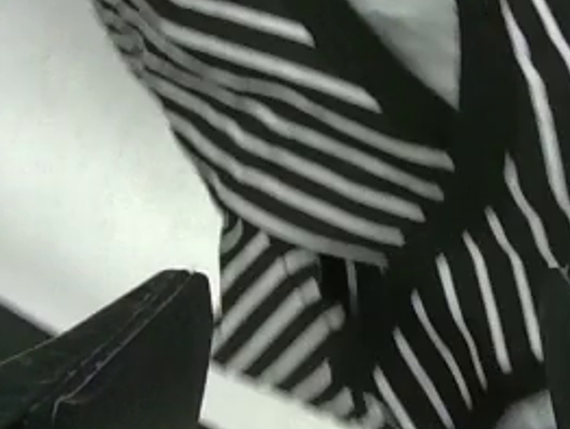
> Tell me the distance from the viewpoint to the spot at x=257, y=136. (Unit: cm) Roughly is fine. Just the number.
22
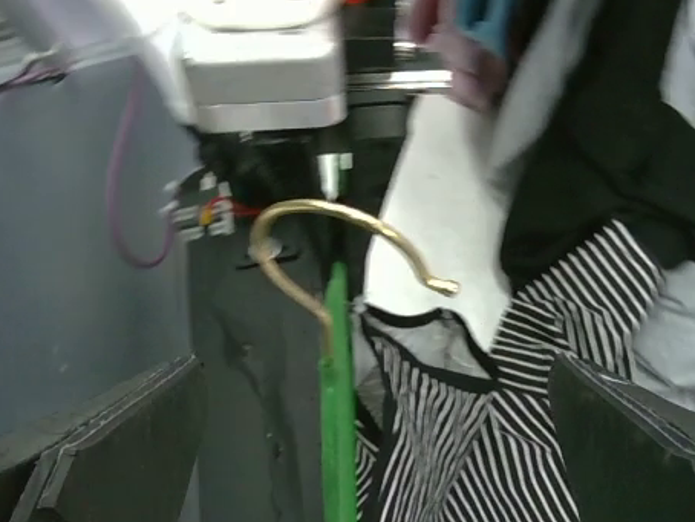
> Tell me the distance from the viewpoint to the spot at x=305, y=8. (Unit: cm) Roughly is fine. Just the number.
15
